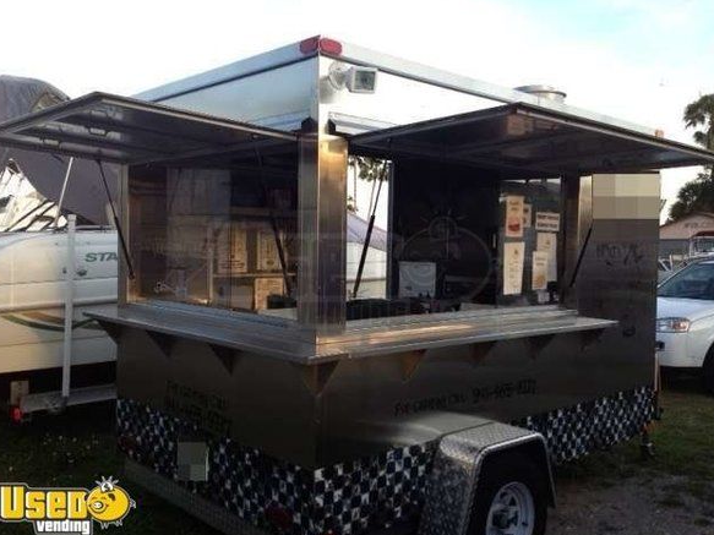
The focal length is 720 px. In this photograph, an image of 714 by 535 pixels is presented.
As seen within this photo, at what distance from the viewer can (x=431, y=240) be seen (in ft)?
16.3

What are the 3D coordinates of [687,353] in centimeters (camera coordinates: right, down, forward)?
(368, 95, 801)

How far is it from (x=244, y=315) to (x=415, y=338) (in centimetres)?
90

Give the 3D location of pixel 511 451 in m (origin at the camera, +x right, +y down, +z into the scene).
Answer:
(0.77, 0.92, 3.58)

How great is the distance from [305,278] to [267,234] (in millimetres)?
807

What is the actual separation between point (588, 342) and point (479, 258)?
0.88m

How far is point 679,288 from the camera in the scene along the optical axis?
9.27 m

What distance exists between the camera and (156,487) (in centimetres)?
406

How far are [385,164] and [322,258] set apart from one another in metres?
0.94

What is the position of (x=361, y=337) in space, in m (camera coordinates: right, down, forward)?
(0.02, 0.33, 3.38)

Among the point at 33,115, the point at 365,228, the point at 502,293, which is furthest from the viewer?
the point at 502,293

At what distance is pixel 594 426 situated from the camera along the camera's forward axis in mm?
4751

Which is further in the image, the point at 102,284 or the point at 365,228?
the point at 102,284

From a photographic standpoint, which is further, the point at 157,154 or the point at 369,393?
the point at 157,154

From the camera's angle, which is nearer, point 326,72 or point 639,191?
point 326,72

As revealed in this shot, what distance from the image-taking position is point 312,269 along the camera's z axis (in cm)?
324

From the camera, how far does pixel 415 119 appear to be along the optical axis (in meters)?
3.68

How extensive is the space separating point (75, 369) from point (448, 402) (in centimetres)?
355

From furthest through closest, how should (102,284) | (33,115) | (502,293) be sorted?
(102,284) → (502,293) → (33,115)

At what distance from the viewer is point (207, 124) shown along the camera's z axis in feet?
10.2

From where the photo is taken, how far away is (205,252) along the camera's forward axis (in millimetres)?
4324

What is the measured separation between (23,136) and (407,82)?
6.47 feet

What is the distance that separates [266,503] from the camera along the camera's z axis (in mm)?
3339
